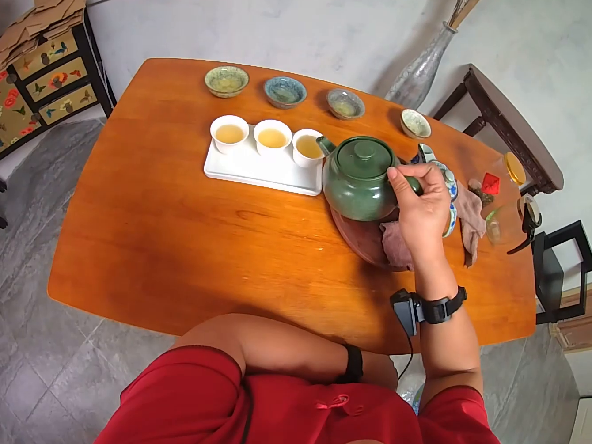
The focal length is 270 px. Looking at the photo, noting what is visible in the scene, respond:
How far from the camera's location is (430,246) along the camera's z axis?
0.996ft

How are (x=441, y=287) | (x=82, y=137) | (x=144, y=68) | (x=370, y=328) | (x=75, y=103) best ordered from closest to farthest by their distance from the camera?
1. (x=441, y=287)
2. (x=370, y=328)
3. (x=144, y=68)
4. (x=75, y=103)
5. (x=82, y=137)

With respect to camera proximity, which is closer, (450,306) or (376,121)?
(450,306)

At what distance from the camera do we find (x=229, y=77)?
514 mm

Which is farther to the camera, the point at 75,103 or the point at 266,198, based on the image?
the point at 75,103

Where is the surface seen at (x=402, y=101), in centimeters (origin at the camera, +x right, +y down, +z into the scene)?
(57.3, -63.1, 125.9)

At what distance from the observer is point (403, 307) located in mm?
343

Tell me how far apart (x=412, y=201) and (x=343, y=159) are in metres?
0.11

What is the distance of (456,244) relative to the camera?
1.793 ft

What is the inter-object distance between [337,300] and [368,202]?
0.17 m

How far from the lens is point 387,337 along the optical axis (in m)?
0.43

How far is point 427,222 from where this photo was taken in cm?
29.9

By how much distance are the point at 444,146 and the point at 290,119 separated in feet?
1.45

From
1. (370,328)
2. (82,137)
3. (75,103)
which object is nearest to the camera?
(370,328)

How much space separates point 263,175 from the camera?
1.515 ft

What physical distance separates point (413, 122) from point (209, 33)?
0.97 m

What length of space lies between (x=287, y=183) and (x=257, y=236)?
0.11 meters

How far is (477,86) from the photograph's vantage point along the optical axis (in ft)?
3.00

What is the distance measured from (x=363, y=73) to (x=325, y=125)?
105.6cm

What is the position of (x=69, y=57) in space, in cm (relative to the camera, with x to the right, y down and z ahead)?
(-70.4, -54.1, 51.8)

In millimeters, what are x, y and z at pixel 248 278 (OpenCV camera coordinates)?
(-70, 86, 401)

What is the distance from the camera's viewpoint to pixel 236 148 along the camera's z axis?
455 millimetres

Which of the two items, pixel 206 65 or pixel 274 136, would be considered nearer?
pixel 274 136
